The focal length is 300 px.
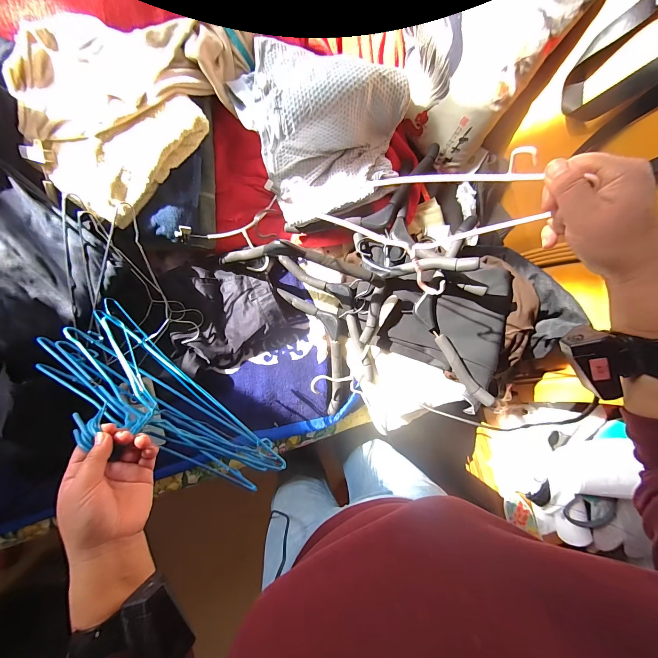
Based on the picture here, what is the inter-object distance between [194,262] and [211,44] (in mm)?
425

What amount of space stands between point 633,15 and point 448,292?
0.473m

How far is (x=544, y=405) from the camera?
83.6cm

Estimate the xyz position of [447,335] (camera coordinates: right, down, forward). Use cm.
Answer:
(26.5, 1.4, 66.8)

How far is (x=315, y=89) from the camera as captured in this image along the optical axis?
55.3 cm

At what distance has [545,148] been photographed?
582 mm

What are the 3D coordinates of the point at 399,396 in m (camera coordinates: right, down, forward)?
(0.176, 0.168, 0.747)

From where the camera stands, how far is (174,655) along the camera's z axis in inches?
10.20

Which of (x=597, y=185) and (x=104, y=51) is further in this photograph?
(x=104, y=51)

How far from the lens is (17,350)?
571mm

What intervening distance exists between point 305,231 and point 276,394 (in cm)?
40.1

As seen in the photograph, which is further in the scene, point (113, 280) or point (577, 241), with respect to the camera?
point (113, 280)

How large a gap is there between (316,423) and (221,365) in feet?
0.904

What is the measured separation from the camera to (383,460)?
2.248ft

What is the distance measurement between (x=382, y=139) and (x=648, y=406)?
2.184 ft

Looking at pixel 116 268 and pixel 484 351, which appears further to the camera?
pixel 484 351

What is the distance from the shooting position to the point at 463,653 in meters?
0.155

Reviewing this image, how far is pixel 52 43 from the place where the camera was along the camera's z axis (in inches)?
19.46

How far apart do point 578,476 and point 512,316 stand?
464 millimetres

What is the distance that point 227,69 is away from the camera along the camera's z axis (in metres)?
0.599

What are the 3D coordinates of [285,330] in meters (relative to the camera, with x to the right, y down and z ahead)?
(-0.109, 0.003, 0.753)
